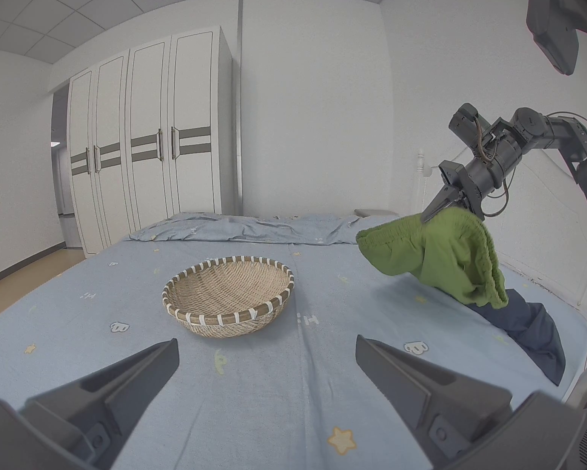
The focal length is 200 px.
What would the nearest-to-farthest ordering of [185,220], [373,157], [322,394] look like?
[322,394]
[185,220]
[373,157]

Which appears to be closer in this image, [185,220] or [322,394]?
[322,394]

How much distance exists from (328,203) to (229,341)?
5.832ft

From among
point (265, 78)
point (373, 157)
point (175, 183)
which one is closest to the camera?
point (175, 183)

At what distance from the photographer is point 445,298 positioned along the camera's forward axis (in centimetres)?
47.4

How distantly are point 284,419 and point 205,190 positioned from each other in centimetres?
140.5

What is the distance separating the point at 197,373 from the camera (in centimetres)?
24.0

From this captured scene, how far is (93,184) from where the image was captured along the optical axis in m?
1.15

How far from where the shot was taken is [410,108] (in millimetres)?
1456

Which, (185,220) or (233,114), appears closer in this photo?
(185,220)

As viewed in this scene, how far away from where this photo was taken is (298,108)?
1.68m

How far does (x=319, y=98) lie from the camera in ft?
5.47

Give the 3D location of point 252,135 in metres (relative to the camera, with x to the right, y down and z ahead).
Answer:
(-0.363, -0.938, 1.704)

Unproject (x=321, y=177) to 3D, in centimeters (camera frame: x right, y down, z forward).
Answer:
(27.5, -55.3, 187.7)

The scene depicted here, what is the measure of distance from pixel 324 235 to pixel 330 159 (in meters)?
1.20

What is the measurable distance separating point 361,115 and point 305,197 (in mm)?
999

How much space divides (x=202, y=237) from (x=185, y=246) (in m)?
0.10

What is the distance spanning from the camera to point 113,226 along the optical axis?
1281 mm

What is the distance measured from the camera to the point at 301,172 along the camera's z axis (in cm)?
184.5

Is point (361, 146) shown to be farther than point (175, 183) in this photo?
Yes

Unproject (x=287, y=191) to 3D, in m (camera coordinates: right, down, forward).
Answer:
(-0.051, -0.419, 1.885)

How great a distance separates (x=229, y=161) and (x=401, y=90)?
5.804ft

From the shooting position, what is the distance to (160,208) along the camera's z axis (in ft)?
4.27
